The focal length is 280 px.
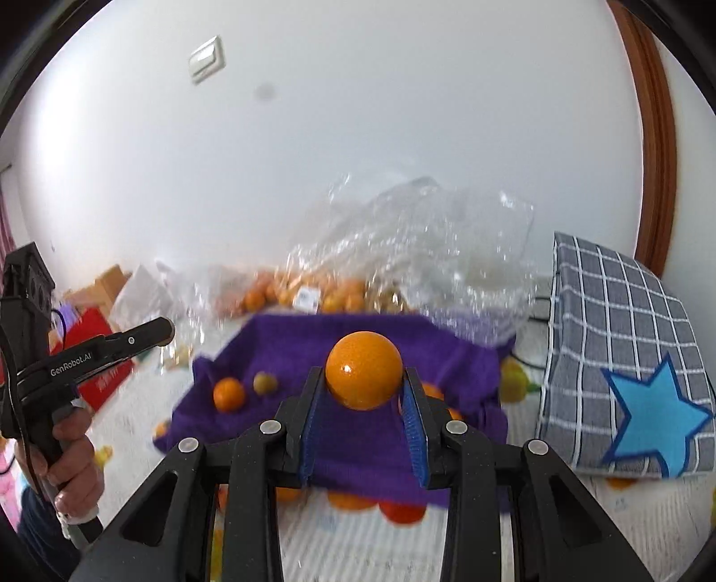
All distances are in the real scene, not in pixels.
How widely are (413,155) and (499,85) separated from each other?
0.191 metres

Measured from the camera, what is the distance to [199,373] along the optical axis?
0.977 feet

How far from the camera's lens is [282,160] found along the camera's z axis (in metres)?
0.432

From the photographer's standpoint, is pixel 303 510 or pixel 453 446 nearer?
pixel 453 446

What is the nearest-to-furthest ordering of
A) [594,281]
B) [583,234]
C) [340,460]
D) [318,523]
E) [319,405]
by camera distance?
1. [319,405]
2. [318,523]
3. [340,460]
4. [594,281]
5. [583,234]

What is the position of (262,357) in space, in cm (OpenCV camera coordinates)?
(-14.2, 7.4, 36.5)

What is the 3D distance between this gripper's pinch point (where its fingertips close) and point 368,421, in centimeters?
14.2

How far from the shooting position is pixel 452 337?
0.981ft

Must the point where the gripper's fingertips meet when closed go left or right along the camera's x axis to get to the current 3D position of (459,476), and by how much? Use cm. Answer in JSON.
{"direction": "right", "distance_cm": 2.4}

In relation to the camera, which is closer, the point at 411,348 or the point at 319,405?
the point at 319,405

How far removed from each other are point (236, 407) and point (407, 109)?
0.471m

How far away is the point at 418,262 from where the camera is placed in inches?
14.46

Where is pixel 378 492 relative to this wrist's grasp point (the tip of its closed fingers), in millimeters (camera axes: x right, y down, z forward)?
(11, 109, 48)

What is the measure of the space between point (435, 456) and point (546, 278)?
0.462 meters

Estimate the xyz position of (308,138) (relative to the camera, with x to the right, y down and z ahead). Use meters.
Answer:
(-0.093, -0.282, 0.401)

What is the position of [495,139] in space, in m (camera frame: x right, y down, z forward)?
(0.203, -0.254, 0.336)

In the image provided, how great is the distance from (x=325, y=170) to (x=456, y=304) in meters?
0.308

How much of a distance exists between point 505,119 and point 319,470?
49.9cm

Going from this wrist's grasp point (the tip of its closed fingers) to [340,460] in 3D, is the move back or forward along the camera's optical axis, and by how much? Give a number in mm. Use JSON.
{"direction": "forward", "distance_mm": 87}

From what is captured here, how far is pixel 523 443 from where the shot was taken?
19.5 centimetres

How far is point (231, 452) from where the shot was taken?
0.068 m

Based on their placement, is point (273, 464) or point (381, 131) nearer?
point (273, 464)

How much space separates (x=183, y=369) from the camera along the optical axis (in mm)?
368

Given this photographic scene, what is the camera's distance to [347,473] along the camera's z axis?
0.579ft

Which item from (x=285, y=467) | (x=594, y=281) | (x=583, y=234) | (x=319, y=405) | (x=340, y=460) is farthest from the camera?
(x=583, y=234)

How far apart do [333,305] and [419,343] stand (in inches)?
6.04

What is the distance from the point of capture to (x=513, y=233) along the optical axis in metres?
0.249
